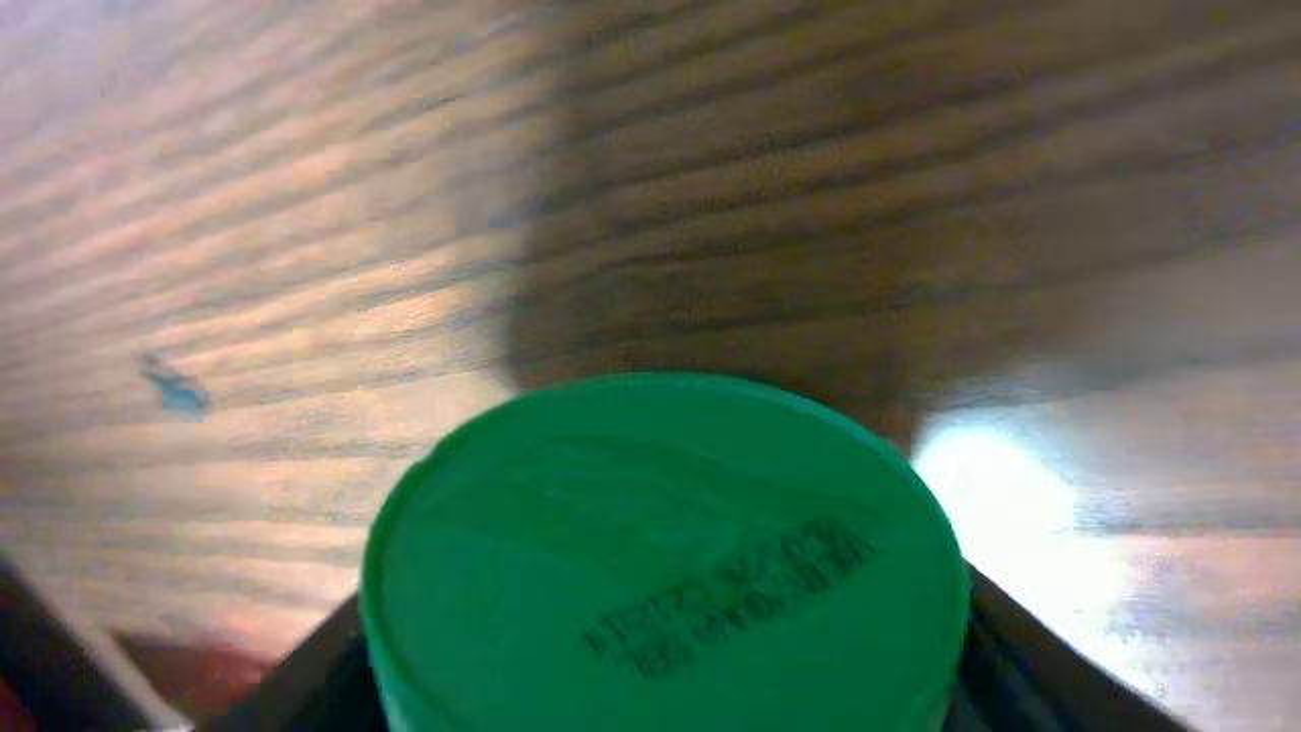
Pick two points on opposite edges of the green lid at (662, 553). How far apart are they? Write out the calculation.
Physical size ≈ 6.2 cm
Edges: (366, 553), (958, 553)
Apparent size = 958 - 366 = 592 px
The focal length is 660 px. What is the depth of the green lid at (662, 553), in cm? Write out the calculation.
Distance from the camera = focal length · physical size / apparent size = 660 · 6.2 / 592 = 6.9 cm
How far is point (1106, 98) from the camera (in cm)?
7.4
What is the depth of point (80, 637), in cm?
21.5
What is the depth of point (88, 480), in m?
0.170
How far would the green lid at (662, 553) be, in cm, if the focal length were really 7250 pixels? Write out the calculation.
Distance from the camera = focal length · physical size / apparent size = 7250 · 6.2 / 592 = 75.9 cm
